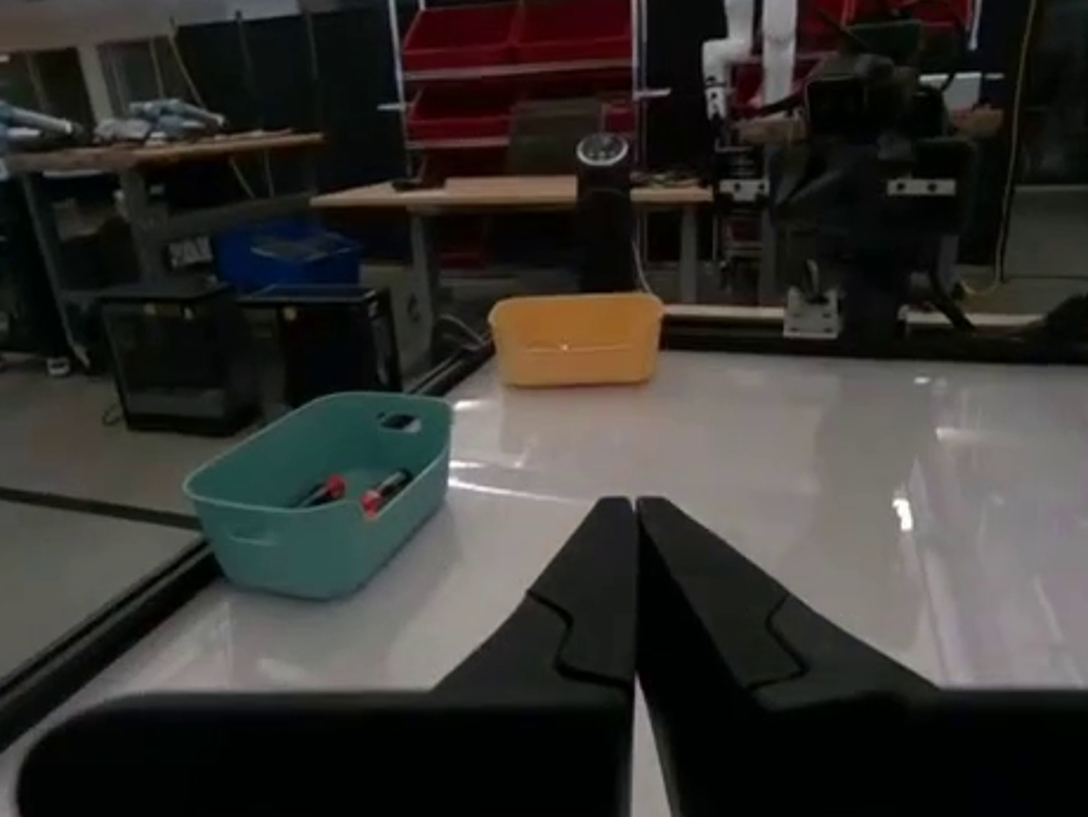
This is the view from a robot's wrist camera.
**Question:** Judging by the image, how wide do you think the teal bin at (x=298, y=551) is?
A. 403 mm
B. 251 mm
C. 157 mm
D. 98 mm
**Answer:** C.

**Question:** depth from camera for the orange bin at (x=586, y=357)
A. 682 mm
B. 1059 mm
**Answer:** A.

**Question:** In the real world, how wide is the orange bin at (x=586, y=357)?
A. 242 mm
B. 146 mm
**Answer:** B.

